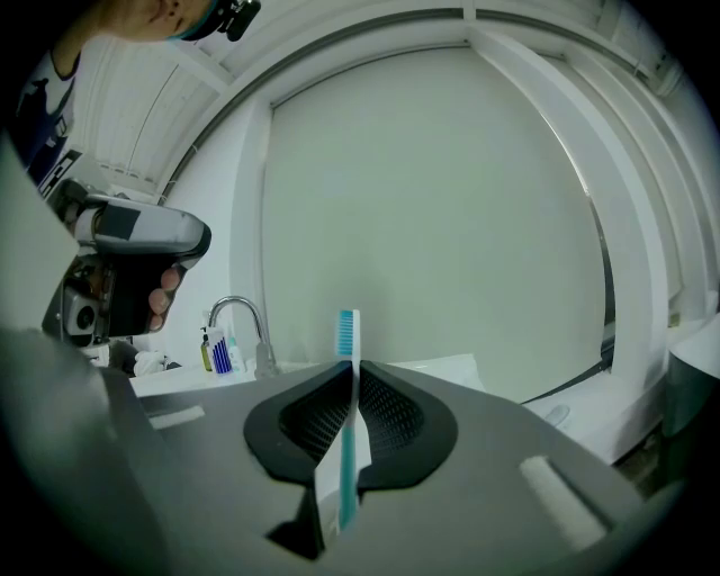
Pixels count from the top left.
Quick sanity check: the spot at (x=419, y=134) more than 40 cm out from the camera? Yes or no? yes
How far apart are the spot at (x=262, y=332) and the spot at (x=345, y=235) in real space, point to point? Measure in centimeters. 44.3 cm
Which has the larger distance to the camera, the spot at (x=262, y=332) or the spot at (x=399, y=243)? the spot at (x=399, y=243)
